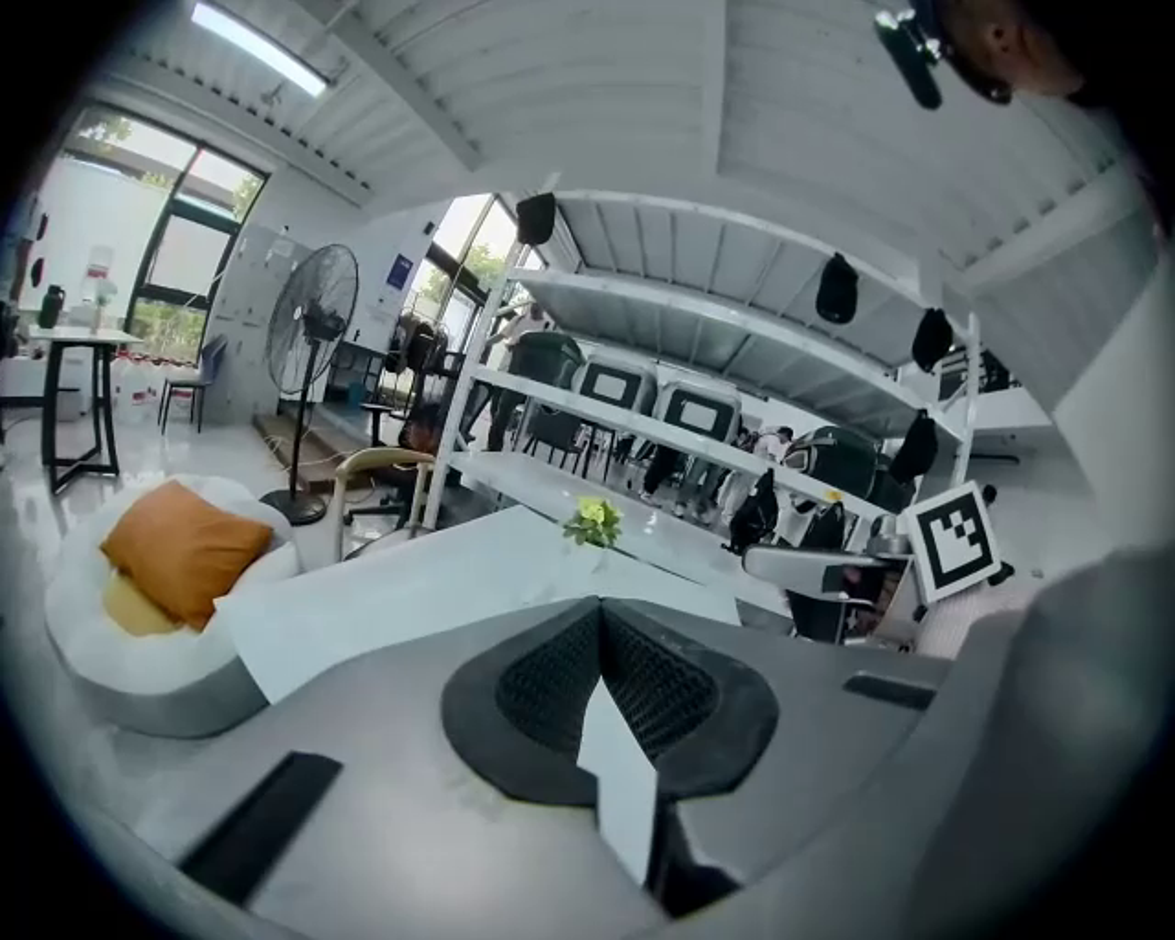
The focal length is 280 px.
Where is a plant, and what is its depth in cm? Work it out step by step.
Position in the image: (592, 522)
Endpoints: (574, 513), (617, 535)
Size in pixels = √((617 - 574)² + (535 - 513)²) = 48 px
Physical size ≈ 9.8 cm
Depth = focal length × physical size / size in pixels = 280 × 9.8 / 48 = 57.2 cm
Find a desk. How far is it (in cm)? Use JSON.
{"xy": [404, 581], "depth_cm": 33.6}
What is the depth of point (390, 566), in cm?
34.8
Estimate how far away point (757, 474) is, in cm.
77.3
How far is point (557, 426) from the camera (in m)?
2.313
